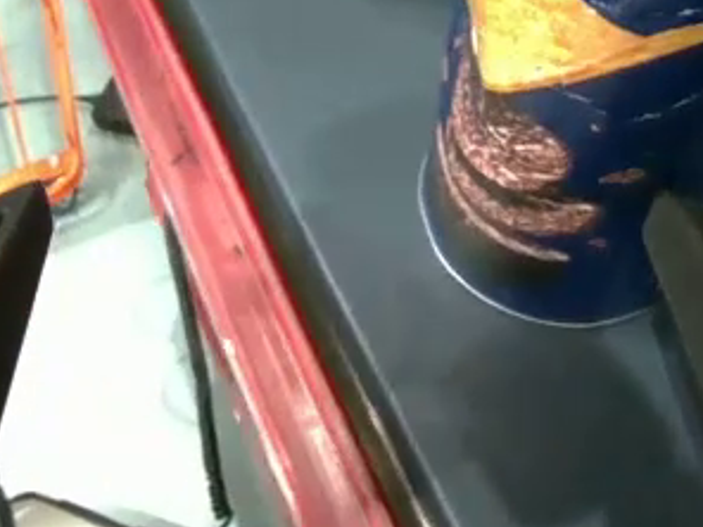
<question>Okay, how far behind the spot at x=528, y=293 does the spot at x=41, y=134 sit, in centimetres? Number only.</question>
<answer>118.7</answer>
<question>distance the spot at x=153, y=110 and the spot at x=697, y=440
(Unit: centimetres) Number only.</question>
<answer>18.0</answer>
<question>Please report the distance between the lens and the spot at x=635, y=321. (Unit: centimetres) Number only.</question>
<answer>19.6</answer>
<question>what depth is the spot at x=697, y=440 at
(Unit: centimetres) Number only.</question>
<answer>18.3</answer>
